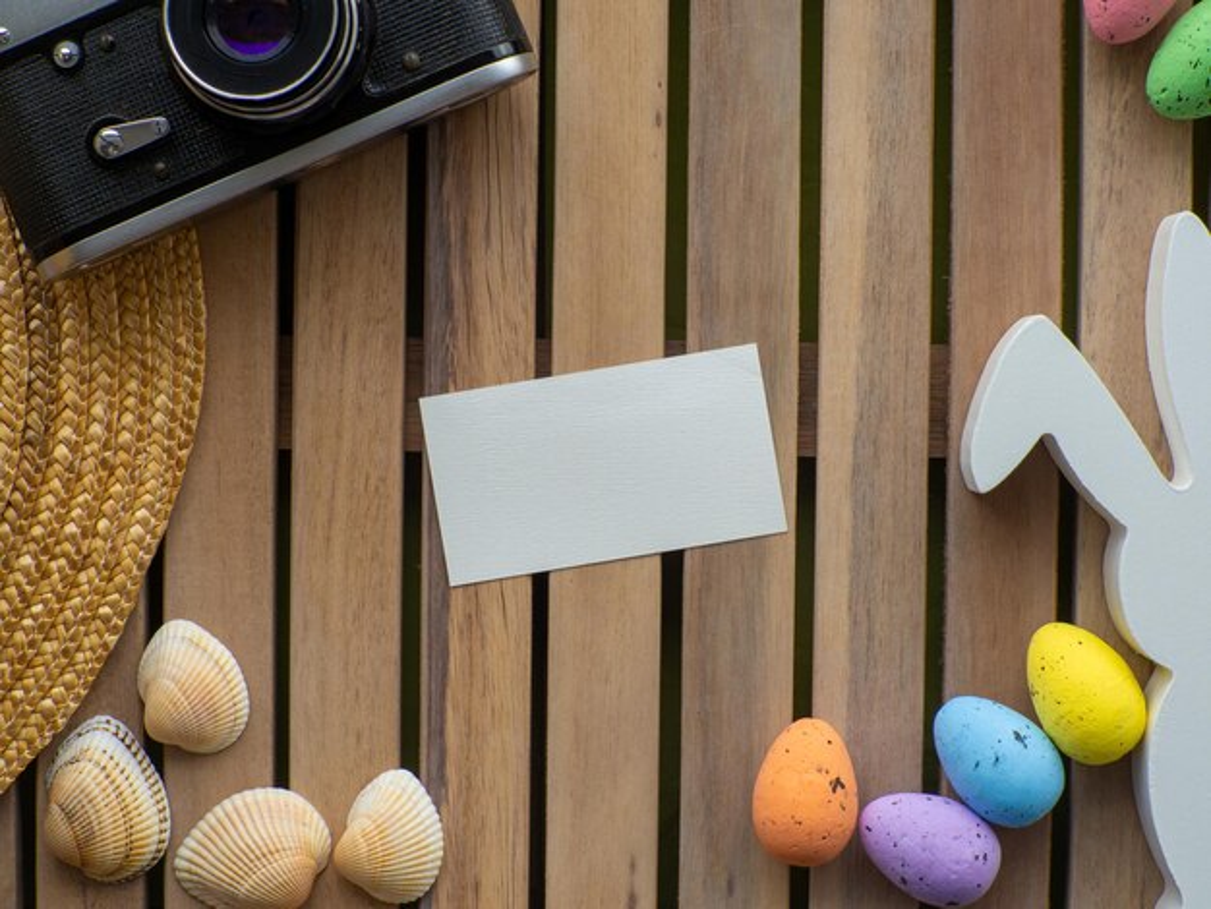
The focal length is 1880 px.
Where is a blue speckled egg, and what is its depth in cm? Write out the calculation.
Location: (999, 761)
Edges: (943, 706), (1047, 811)
Span in the image = √((1047 − 943)² + (811 − 706)²) = 148 px
True span ≈ 3.8 cm
Depth = focal length × true span ÷ span in the image = 1880 × 3.8 ÷ 148 = 48.3 cm
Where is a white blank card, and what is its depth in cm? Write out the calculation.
Location: (602, 465)
Edges: (436, 492), (772, 441)
Span in the image = √((772 − 436)² + (492 − 441)²) = 340 px
True span ≈ 9.1 cm
Depth = focal length × true span ÷ span in the image = 1880 × 9.1 ÷ 340 = 50.3 cm
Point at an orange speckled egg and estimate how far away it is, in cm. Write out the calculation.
Location: (805, 795)
Edges: (799, 863), (811, 720)
Span in the image = √((811 − 799)² + (863 − 720)²) = 144 px
True span ≈ 3.7 cm
Depth = focal length × true span ÷ span in the image = 1880 × 3.7 ÷ 144 = 48.3 cm
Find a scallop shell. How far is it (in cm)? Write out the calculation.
Location: (105, 803)
Edges: (91, 720), (118, 882)
Span in the image = √((118 − 91)² + (882 − 720)²) = 164 px
True span ≈ 4.3 cm
Depth = focal length × true span ÷ span in the image = 1880 × 4.3 ÷ 164 = 49.3 cm
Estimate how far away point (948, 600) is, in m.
0.505
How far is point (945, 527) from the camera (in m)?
0.515
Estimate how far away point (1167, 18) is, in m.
0.504
